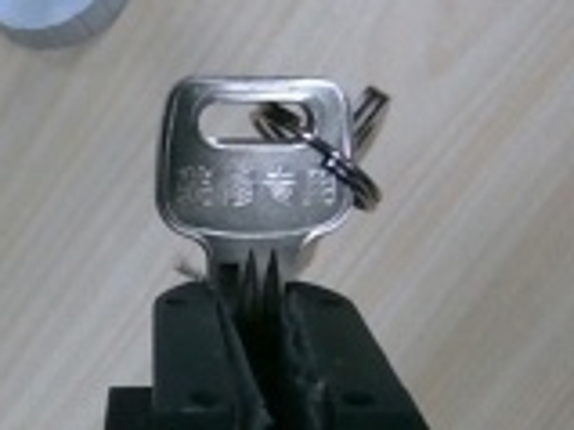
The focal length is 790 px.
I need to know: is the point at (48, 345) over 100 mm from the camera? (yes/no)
Yes.

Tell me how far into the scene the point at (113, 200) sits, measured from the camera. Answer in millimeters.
About 269 mm.

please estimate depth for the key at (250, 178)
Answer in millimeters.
About 115 mm.

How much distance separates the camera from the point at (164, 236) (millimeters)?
About 265 mm.

